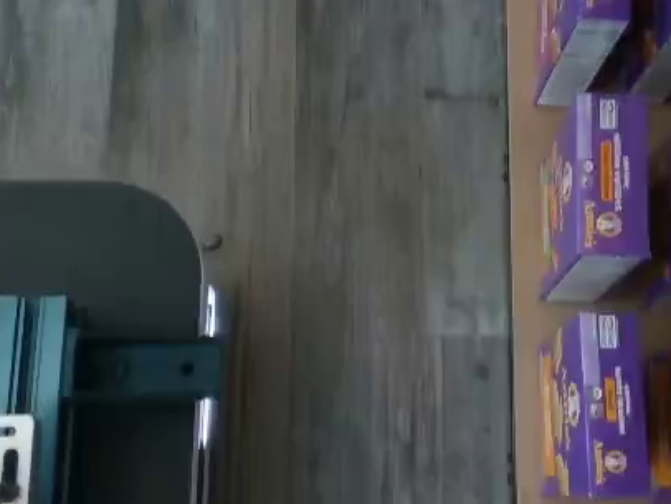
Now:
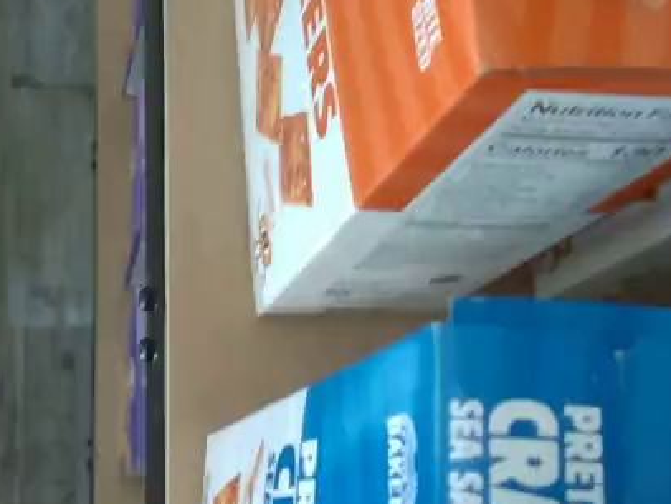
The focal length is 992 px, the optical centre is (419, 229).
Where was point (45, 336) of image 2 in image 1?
[460, 344]
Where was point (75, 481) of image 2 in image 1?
[492, 492]
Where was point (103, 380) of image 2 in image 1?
[523, 396]
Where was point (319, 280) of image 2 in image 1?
out of view
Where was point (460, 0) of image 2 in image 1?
out of view
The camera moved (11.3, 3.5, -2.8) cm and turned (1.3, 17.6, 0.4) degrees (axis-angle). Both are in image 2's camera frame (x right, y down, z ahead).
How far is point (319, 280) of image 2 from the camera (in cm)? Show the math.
Same point in image 1: out of view, so can't triangulate
Estimated depth ≈ 30.9 cm
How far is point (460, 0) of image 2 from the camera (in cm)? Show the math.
Same point in image 1: out of view, so can't triangulate
Estimated depth ≈ 17.4 cm
